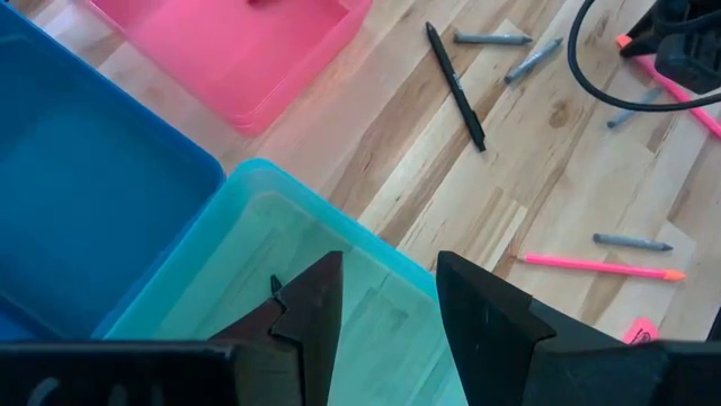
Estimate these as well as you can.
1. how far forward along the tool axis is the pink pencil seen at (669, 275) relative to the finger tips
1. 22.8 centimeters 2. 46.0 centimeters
1
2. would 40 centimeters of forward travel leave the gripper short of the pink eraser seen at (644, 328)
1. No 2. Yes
1
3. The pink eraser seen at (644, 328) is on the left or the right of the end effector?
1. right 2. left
1
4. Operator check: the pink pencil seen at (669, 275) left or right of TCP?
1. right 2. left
1
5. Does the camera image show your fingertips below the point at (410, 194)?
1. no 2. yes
2
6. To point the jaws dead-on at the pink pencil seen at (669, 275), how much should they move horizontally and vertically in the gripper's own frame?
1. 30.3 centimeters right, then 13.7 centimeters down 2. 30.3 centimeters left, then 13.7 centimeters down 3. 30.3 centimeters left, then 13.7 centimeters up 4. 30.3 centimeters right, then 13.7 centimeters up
1
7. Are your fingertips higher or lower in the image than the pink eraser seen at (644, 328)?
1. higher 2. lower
1
